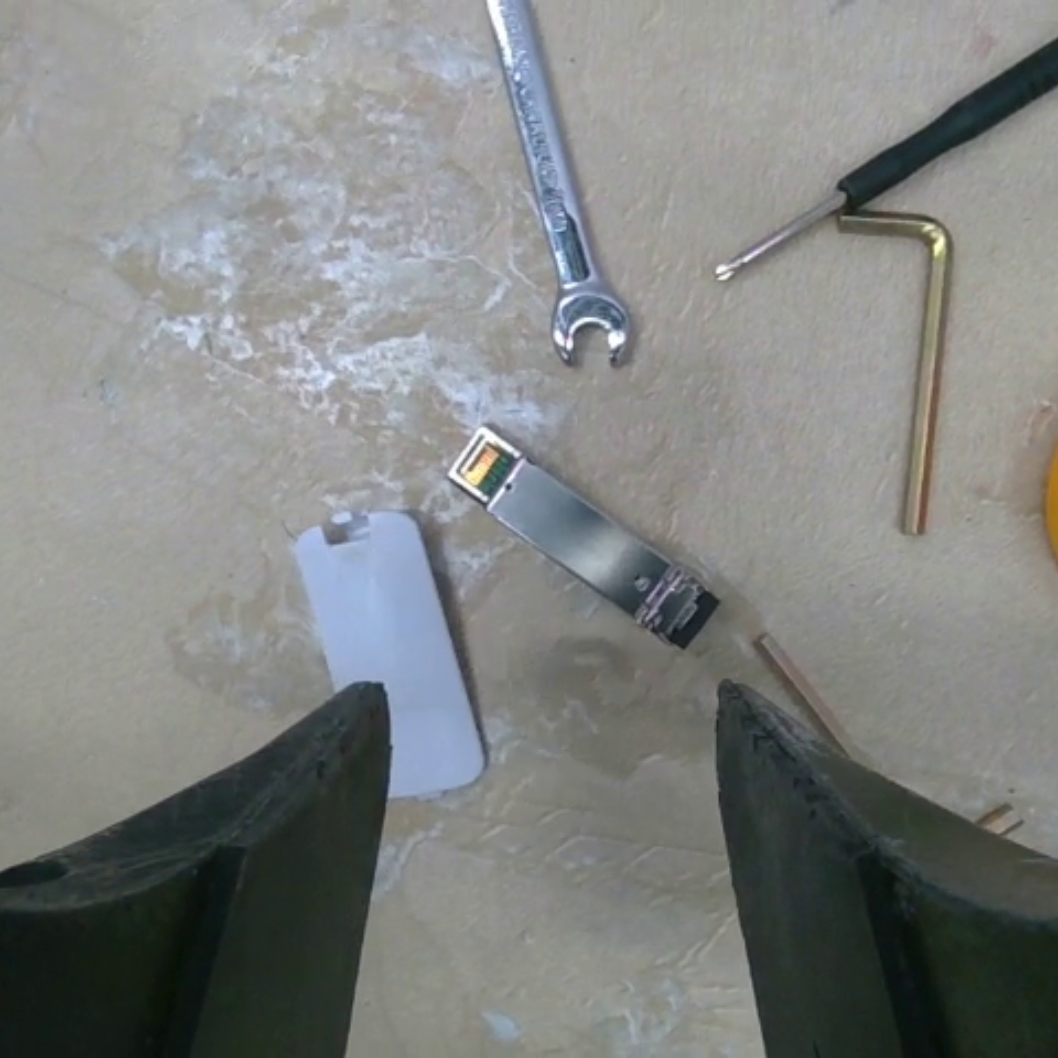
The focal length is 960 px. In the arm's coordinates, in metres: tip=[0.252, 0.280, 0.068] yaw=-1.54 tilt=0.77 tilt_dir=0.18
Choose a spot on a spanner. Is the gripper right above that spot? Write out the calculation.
Spanner: at (589, 307)
Spot straight below the gripper: (589, 654)
Gap right in the picture ~ 0.001 m
Gap up in the picture ~ 0.070 m
Picture right, in the arm's axes = (cos(yaw), sin(yaw)) = (cos(-1.54), sin(-1.54)) = (0.031, -1.000)
Picture up, in the arm's axes = (-sin(yaw), cos(yaw)) = (1.000, 0.031)
Move = gap right * picture right + gap up * picture up = 0.001 * (0.031, -1.000) + 0.070 * (1.000, 0.031) = (0.070, 0.001) m
Target = tip + move = (0.252, 0.280) + (0.070, 0.001) = (0.322, 0.281) m
Distance to move = sqrt(0.070**2 + 0.001**2) = 0.070 m
Lined up (within 0.02 m)? 0.070 >= 0.02, so no
